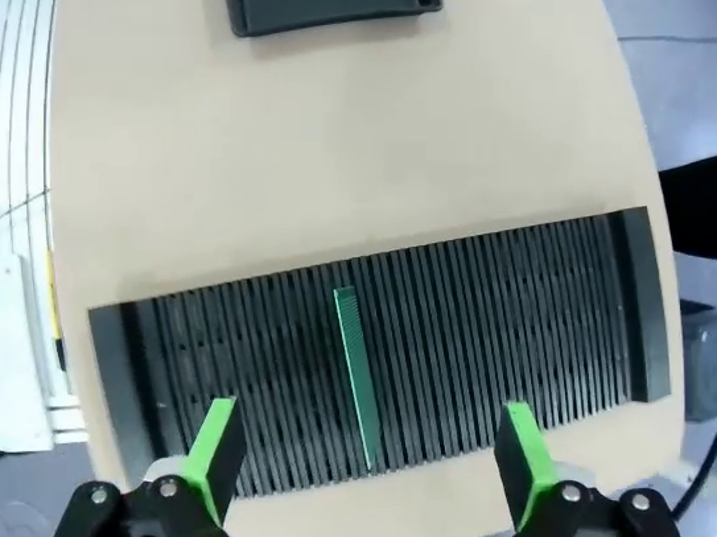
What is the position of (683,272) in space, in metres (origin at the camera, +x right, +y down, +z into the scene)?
(1.139, 0.007, 1.382)

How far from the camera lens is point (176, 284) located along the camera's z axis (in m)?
0.38

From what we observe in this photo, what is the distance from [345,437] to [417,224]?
187 mm

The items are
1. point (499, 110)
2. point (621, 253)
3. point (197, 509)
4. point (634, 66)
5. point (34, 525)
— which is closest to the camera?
point (197, 509)

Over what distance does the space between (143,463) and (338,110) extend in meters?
0.34

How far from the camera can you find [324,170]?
0.39 metres

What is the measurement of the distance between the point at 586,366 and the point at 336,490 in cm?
24.8

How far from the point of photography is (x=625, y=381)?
1.262ft

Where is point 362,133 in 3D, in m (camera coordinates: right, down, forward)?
(0.003, -0.116, 0.397)

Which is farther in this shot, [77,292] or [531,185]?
[531,185]

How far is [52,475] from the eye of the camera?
1.17 m

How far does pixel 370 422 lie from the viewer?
0.36m

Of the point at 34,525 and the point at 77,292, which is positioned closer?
the point at 77,292

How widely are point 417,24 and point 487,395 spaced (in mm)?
344

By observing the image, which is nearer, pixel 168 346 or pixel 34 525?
pixel 168 346

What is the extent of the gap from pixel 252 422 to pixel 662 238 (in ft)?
1.43

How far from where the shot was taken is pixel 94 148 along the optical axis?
373 millimetres

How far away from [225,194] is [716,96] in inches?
77.57

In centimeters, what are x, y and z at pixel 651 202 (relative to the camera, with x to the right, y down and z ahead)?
(30.4, -7.1, 42.2)

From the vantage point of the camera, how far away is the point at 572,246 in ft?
1.27

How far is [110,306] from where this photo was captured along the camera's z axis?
0.33 meters

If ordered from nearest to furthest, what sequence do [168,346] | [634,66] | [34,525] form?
1. [168,346]
2. [34,525]
3. [634,66]

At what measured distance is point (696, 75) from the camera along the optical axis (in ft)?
4.63
